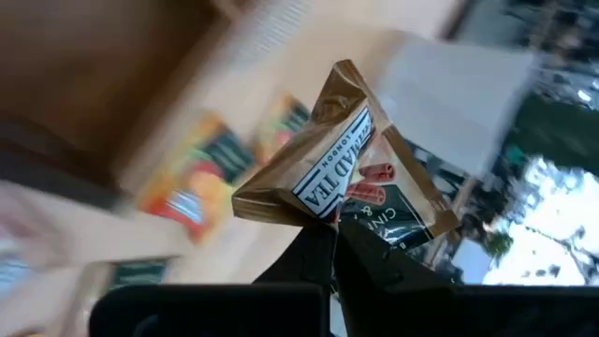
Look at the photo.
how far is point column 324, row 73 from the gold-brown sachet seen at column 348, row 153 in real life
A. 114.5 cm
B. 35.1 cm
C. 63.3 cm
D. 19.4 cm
D

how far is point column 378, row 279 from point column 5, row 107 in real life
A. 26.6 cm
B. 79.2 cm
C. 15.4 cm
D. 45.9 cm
C

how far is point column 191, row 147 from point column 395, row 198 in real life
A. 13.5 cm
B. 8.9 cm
A

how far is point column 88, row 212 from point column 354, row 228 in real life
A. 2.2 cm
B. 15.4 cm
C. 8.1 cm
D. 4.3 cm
B

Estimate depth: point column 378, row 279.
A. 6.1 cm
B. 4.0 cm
A

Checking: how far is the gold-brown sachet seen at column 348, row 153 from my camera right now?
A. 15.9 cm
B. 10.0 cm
B

